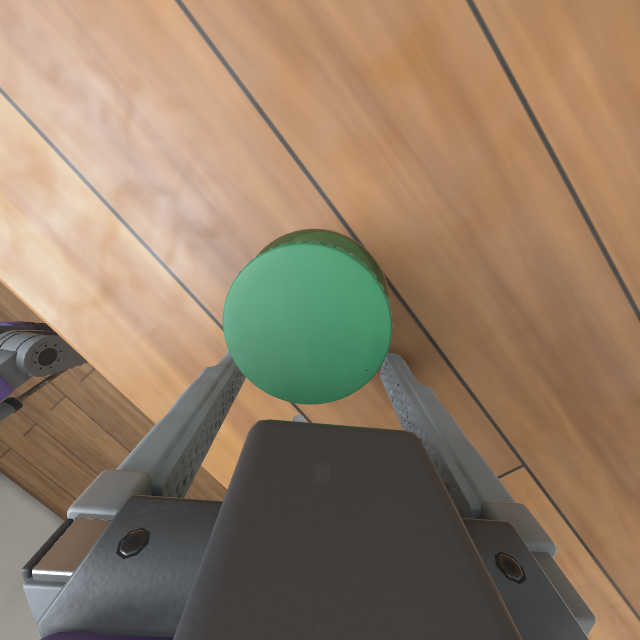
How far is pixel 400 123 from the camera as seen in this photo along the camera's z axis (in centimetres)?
13.3

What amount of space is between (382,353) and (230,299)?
5.0cm

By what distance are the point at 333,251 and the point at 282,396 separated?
0.05 metres

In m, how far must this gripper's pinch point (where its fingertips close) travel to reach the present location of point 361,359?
0.08

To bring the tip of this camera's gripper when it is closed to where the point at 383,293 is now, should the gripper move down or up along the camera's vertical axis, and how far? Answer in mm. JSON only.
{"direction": "up", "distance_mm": 32}

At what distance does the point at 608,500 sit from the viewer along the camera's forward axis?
19.1 cm

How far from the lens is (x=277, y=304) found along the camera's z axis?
8.2 cm

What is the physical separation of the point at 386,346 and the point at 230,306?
0.05m

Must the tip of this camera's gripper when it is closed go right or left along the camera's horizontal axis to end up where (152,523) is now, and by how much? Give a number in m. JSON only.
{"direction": "left", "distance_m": 0.030}

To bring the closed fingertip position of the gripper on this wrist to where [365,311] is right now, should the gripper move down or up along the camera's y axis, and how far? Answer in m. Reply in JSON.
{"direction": "up", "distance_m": 0.027}

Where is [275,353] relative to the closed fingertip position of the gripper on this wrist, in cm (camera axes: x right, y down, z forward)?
(-1.3, -1.3, -8.0)

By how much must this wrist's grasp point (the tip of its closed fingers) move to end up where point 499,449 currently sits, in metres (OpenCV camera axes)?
(0.126, 0.066, 0.018)

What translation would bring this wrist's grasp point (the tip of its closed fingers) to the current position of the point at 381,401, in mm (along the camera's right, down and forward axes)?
(43, 31, 13)

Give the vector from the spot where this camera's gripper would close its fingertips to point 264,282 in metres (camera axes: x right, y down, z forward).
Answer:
(-0.015, -0.036, -0.087)

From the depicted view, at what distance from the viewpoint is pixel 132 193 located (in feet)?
0.50

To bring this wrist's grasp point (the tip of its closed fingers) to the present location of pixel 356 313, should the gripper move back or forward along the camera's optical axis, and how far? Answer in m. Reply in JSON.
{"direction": "back", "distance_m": 0.086}

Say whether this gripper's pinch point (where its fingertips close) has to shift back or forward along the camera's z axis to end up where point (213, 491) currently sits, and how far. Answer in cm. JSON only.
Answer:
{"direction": "forward", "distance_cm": 110.1}

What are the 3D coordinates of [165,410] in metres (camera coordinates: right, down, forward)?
(-0.113, 0.066, 0.194)

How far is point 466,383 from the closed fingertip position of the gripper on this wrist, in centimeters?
9.8

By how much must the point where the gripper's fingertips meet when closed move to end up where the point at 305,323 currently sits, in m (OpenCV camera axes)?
(-0.003, -0.023, -0.084)
